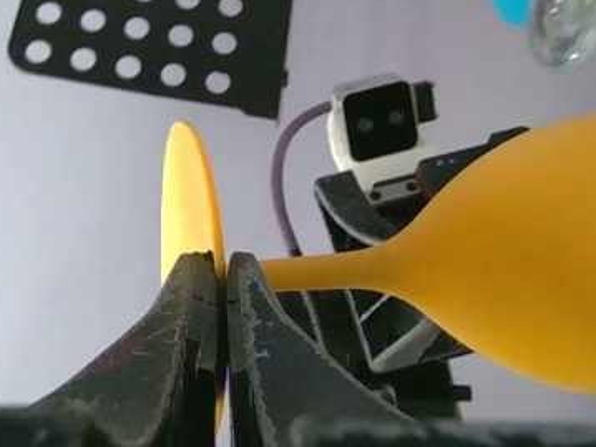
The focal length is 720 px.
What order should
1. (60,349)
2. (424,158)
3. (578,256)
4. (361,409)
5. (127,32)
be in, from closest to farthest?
(361,409) → (578,256) → (424,158) → (127,32) → (60,349)

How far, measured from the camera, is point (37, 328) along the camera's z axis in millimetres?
898

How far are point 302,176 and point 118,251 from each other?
0.259 meters

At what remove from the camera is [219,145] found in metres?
0.949

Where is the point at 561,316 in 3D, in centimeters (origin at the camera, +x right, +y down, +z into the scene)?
(6.1, 2.1, 17.5)

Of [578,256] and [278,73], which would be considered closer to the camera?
[578,256]

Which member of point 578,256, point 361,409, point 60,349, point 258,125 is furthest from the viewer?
point 258,125

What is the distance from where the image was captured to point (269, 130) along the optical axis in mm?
956

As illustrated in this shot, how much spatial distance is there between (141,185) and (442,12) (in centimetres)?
48.2

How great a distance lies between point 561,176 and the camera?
0.592 ft

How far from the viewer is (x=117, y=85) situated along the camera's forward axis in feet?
2.128

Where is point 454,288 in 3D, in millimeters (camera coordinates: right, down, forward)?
(38, 15, 180)

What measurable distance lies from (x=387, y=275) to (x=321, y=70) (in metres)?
0.827

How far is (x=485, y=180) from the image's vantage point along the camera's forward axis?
18.8 cm

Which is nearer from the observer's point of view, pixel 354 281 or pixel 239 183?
pixel 354 281

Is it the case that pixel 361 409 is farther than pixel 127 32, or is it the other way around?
pixel 127 32

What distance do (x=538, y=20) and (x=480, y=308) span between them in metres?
0.165

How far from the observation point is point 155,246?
0.925 m

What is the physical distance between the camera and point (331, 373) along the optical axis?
86mm

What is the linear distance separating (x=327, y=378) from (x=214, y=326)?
0.021 metres

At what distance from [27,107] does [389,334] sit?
0.756m

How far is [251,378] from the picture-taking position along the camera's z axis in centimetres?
8.3

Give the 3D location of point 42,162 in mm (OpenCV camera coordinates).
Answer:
(-341, -81, 930)
